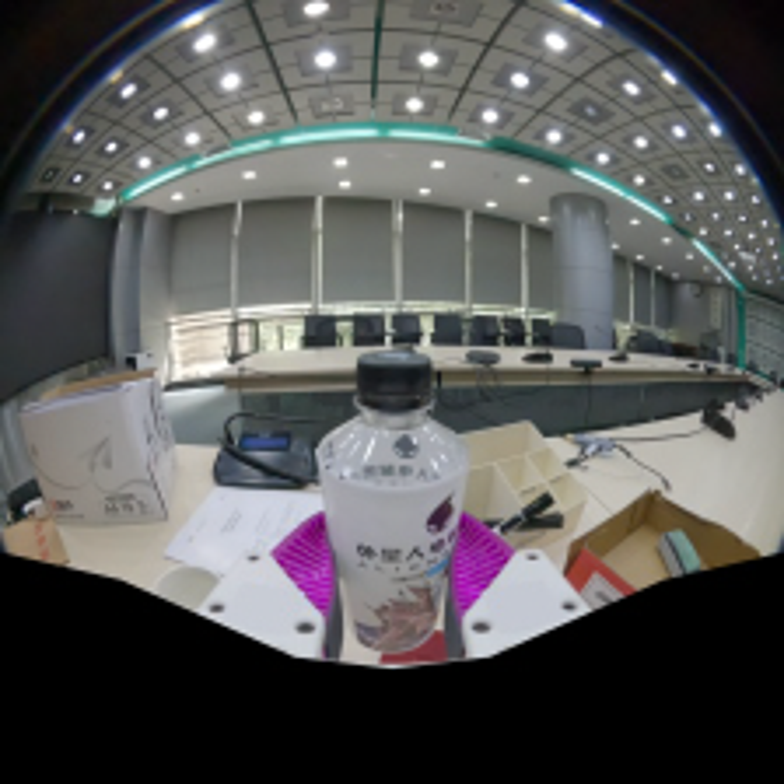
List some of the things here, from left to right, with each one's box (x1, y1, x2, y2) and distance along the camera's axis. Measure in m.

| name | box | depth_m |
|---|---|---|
| white paper cup | [154, 567, 220, 609] | 0.191 |
| white paper sheet | [164, 486, 322, 578] | 0.385 |
| black office chair | [301, 315, 340, 346] | 4.403 |
| black office chair | [354, 315, 385, 346] | 4.675 |
| black office chair | [392, 315, 424, 346] | 4.896 |
| black office chair | [430, 315, 462, 346] | 5.103 |
| beige organizer tray | [462, 424, 588, 550] | 0.413 |
| black office chair | [469, 315, 500, 346] | 5.447 |
| black office chair | [500, 318, 525, 346] | 5.586 |
| black office chair | [532, 318, 553, 346] | 5.724 |
| black office chair | [550, 322, 584, 350] | 3.121 |

